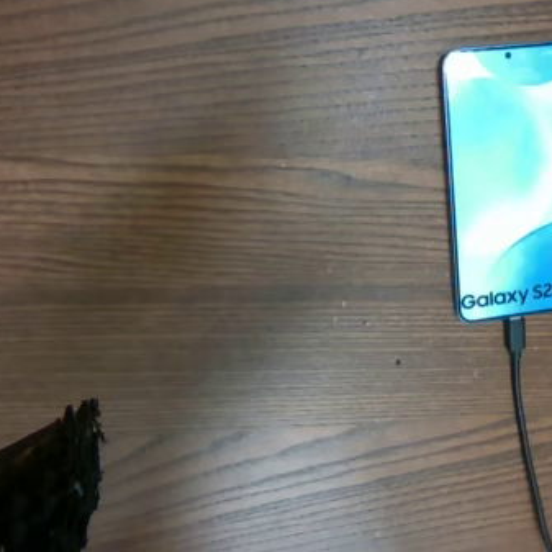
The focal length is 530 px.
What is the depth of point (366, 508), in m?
0.35
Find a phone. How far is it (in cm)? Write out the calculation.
Pixel: (506, 82)
Edges: (505, 46), (520, 314)
Apparent size = √((520 − 505)² + (314 − 46)²) = 268 px
Real size ≈ 15.6 cm
Distance = focal length × real size / apparent size = 530 × 15.6 / 268 = 30.9 cm
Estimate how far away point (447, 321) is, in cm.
33.0
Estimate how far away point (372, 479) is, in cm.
34.5
